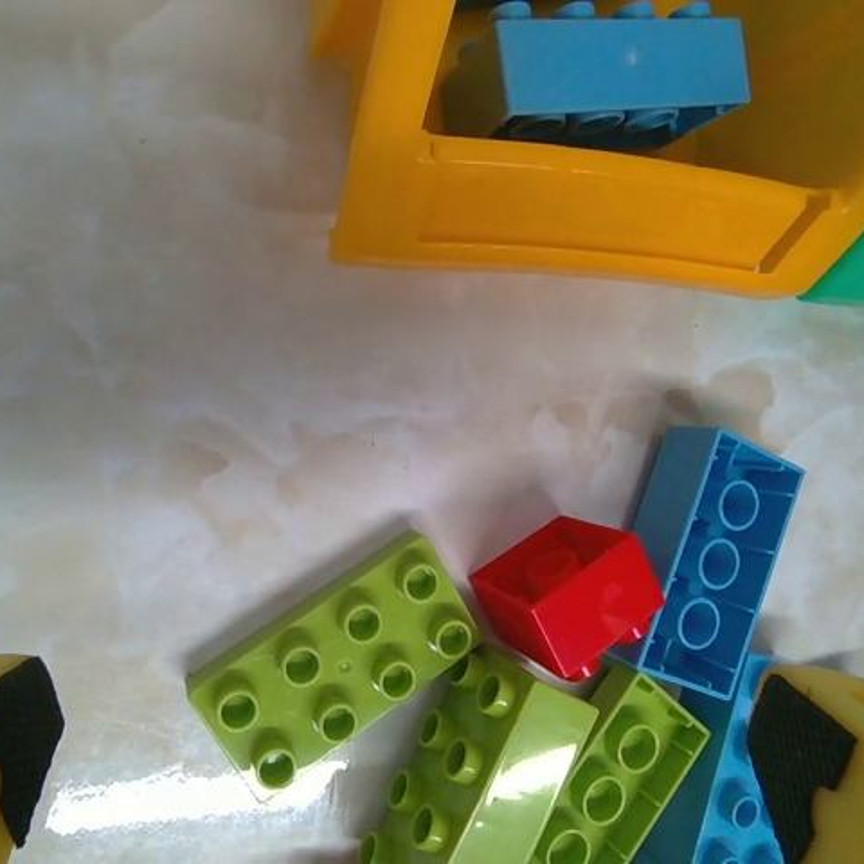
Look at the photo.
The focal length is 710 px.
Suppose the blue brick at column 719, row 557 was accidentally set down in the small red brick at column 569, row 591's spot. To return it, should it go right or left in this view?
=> Right
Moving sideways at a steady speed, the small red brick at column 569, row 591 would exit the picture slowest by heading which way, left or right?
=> Left
